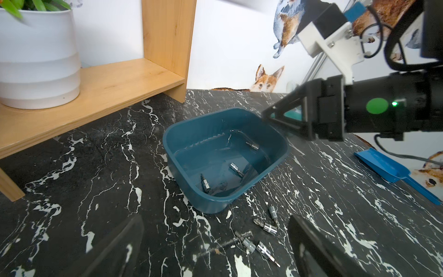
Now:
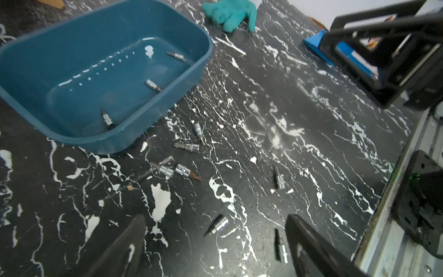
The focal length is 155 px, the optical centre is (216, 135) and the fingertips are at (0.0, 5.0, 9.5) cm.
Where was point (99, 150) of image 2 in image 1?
[199, 207]
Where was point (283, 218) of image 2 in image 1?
out of view
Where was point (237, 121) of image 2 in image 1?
[306, 214]
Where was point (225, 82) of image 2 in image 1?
[290, 175]
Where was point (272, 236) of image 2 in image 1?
out of view
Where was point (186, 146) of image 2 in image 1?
[265, 225]
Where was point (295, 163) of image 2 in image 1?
out of view
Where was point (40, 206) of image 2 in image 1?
[152, 244]
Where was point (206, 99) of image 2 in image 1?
[276, 186]
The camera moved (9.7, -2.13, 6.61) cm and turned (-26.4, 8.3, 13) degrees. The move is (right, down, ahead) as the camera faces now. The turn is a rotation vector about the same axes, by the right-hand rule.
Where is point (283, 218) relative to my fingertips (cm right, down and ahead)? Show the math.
Match in image 1: out of view, so can't triangulate
Estimated depth ≈ 21.9 cm
Right of the camera ≈ 9.4 cm
Down from the camera ≈ 11.1 cm
Offset = (right, down, depth) − fingertips = (9.4, 11.1, 21.9) − (0.0, 5.0, 9.5) = (9.4, 6.1, 12.4) cm
Would the fingertips close on that exact spot? no
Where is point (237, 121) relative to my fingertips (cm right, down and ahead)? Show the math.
Match in image 1: (306, 214)
Lens distortion: small
Corrected for the turn = (306, 214) rotated by (26.4, -8.3, -13) degrees = (278, 119)
Shift in x = 278 − 237 = 41 px
Pixels from centre = 278 − 216 = 62 px
Depth = (focal length × move right − pixels from centre × move ahead) ÷ shift = (155 × 9.7 − 62 × 6.61) ÷ 41 = (1503.5 − 409.82) ÷ 41 = 1093.68 ÷ 41 = 26.7 cm
Right of the camera ≈ 3.6 cm
Down from the camera ≈ -2.2 cm
Offset = (right, down, depth) − fingertips = (3.6, -2.2, 26.7) − (0.0, 5.0, 9.5) = (3.6, -7.2, 17.2) cm
Would the fingertips close on that exact spot? no
